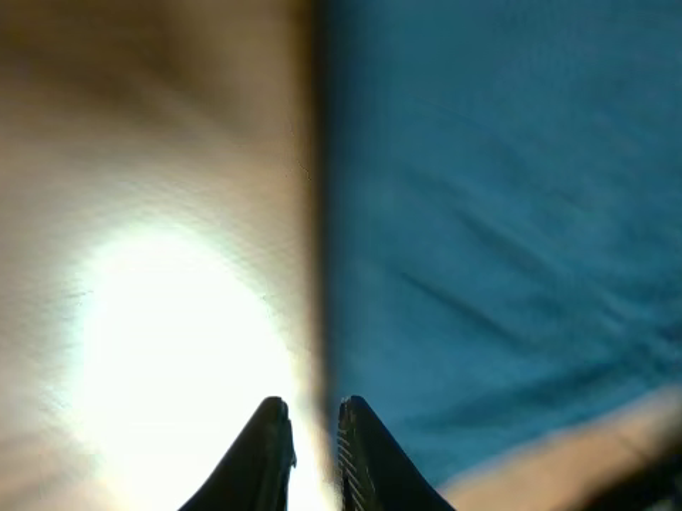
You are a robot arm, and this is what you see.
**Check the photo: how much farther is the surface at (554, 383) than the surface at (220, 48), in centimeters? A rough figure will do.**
15 centimetres

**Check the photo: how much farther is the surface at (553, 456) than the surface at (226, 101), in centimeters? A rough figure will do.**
18 centimetres

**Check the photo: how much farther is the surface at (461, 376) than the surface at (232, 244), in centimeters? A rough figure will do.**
8 centimetres

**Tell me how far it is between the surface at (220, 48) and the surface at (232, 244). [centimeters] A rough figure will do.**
7 centimetres

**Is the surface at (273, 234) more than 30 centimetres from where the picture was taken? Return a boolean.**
False

